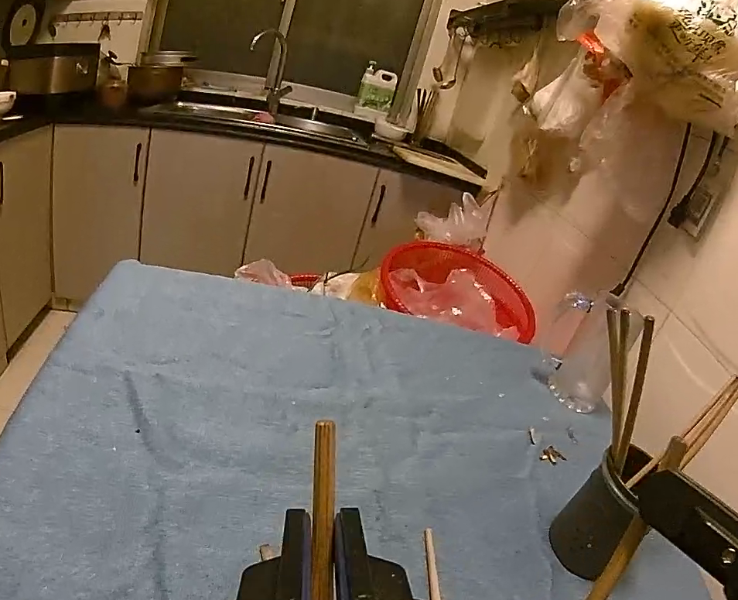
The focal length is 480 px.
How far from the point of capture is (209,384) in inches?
16.21

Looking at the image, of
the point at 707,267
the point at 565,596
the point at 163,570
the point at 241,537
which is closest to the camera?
the point at 163,570

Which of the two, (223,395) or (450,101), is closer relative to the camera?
(223,395)

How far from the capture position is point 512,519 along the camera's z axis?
14.93 inches

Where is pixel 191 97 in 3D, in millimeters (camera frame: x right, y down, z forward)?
(-694, -874, 1760)

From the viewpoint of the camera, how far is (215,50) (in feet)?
5.889

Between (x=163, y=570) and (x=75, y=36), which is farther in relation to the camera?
(x=75, y=36)

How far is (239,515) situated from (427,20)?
2066 millimetres

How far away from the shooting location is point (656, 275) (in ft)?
2.397

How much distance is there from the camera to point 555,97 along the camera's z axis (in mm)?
980

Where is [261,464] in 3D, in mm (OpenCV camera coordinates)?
(-84, 127, 348)

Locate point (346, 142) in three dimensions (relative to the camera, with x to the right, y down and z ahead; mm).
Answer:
(-63, -519, 1503)

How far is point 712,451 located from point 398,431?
1.580ft

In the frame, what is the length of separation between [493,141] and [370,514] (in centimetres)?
142.7

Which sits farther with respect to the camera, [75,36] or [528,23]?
[75,36]

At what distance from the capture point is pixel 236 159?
1429 millimetres

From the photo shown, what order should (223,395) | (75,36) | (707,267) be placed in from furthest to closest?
(75,36), (707,267), (223,395)

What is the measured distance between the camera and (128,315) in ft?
1.523

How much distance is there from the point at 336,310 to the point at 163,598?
0.421m

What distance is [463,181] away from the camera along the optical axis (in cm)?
152.4

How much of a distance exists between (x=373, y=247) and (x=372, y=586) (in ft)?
5.113

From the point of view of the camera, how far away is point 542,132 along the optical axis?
101.7 cm

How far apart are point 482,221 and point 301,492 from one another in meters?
1.159
